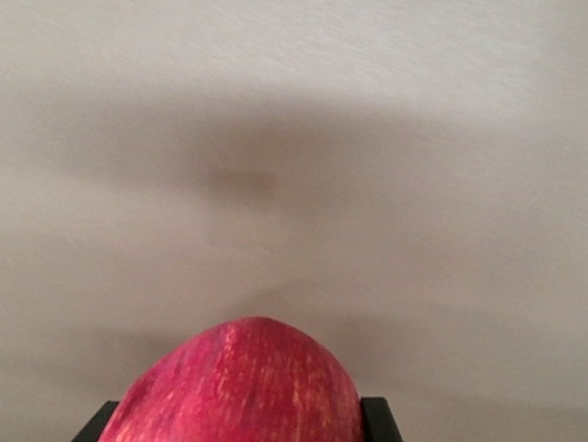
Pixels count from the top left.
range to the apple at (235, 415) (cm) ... 10.2
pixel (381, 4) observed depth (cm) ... 18.2
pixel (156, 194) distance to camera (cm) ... 19.7
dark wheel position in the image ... not in this picture
